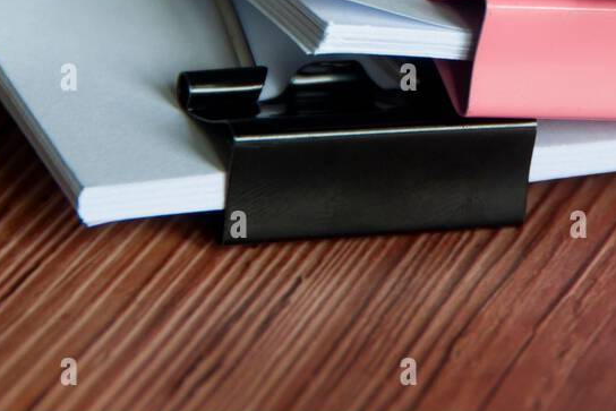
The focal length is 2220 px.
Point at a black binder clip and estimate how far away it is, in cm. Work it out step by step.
Position in the image: (349, 147)
Opposite edges: (178, 101), (525, 195)
Span in pixels = √((525 - 178)² + (195 - 101)²) = 360 px
Physical span ≈ 3.0 cm
Depth = focal length · physical span / span in pixels = 2220 · 3.0 / 360 = 18.5 cm
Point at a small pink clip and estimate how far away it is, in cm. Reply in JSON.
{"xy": [588, 49], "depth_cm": 18.7}
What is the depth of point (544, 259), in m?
0.186
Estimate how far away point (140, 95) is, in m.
0.188
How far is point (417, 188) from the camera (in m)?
0.185
